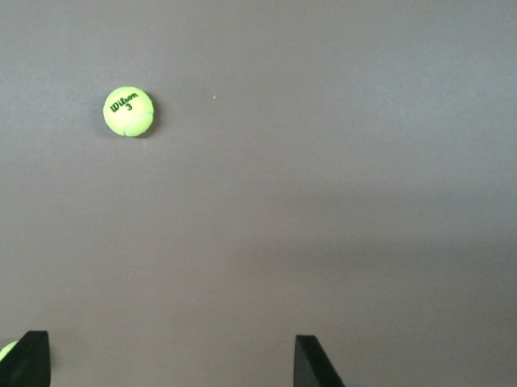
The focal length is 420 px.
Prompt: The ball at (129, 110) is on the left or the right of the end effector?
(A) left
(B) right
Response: (A) left

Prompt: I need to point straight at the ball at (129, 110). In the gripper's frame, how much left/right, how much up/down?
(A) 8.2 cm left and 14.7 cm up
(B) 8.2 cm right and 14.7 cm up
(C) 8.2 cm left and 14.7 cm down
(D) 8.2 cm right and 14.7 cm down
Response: (A) 8.2 cm left and 14.7 cm up

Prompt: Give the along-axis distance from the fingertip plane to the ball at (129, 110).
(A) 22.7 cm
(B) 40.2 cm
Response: (B) 40.2 cm

